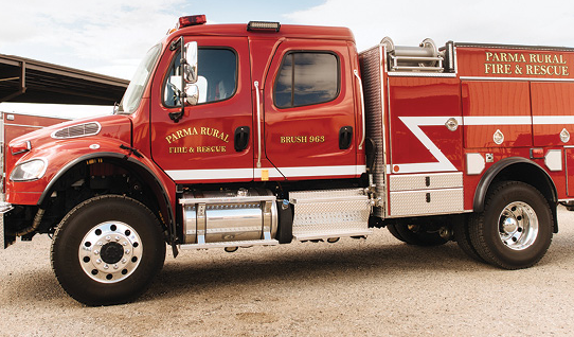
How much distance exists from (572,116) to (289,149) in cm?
370

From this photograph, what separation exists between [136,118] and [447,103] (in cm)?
344

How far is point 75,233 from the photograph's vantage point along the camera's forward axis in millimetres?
4509

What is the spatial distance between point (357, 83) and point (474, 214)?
6.91ft

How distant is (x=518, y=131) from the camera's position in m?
6.19

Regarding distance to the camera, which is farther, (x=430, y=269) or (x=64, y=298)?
(x=430, y=269)

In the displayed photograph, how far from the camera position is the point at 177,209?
5051mm

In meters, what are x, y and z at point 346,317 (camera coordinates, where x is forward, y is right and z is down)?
(4.31, 0.49, 1.23)

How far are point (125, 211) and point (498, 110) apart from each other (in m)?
4.37

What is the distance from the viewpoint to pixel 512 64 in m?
6.19

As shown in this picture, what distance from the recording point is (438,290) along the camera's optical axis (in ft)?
16.8

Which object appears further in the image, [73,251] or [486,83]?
[486,83]

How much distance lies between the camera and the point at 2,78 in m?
16.9

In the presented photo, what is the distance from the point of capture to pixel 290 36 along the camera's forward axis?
551 cm

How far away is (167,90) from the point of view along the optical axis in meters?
5.06

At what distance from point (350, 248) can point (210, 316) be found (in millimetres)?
3669

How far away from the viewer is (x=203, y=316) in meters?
4.38

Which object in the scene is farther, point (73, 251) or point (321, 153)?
point (321, 153)

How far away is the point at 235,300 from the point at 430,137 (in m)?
2.79

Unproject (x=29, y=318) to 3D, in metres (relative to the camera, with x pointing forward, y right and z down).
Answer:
(4.33, -2.21, 1.28)

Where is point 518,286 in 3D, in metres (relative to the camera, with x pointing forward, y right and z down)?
(5.28, 2.33, 1.19)
